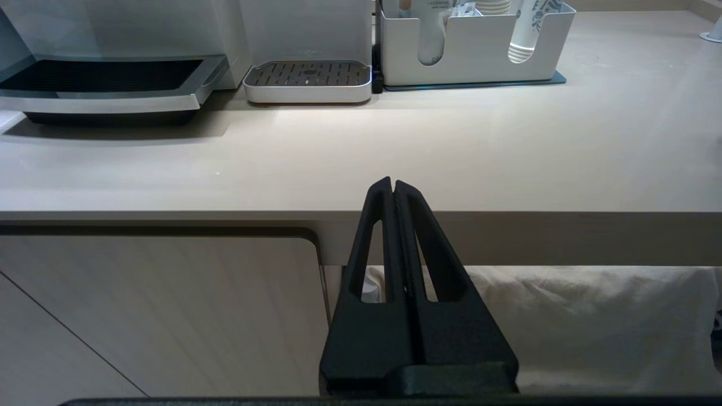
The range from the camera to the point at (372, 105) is 54 centimeters.
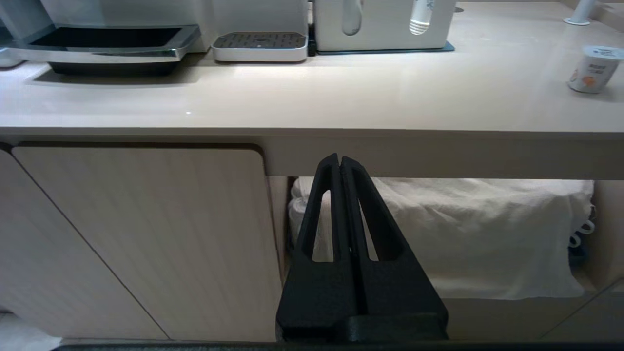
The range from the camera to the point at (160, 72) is 59 centimeters.
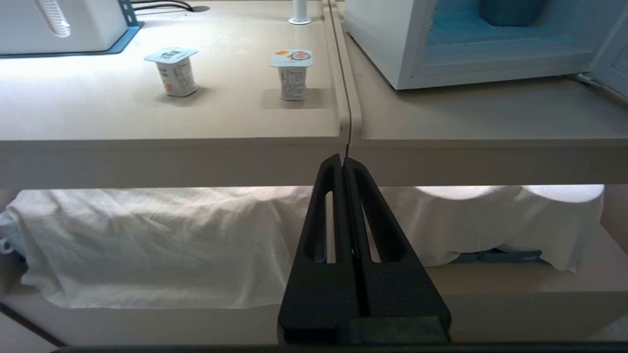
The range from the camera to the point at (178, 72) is 49 centimeters.
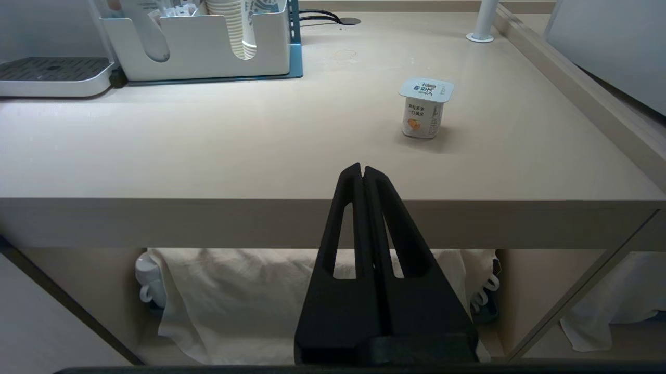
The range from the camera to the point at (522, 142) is 45 centimeters.
